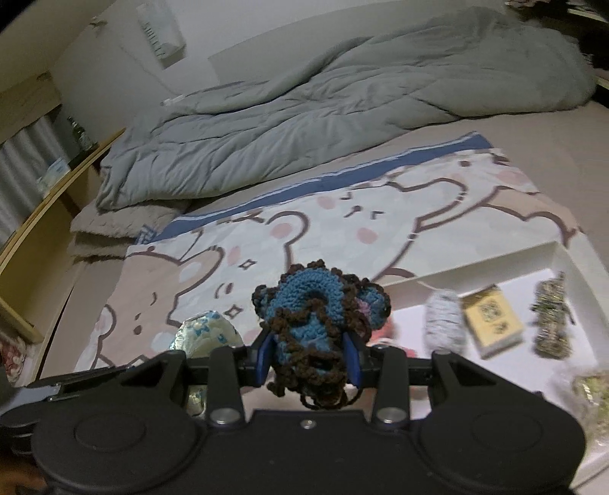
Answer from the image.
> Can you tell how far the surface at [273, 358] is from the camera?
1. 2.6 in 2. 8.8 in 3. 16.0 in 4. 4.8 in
4
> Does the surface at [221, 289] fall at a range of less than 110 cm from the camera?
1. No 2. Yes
2
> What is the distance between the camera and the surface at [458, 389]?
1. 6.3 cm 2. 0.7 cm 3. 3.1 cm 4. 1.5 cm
1
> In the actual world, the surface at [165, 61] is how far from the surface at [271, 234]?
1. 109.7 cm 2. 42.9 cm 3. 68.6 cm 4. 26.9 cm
1
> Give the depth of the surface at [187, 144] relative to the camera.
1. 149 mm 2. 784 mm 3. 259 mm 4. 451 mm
2
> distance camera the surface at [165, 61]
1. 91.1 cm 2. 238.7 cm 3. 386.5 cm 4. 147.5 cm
1
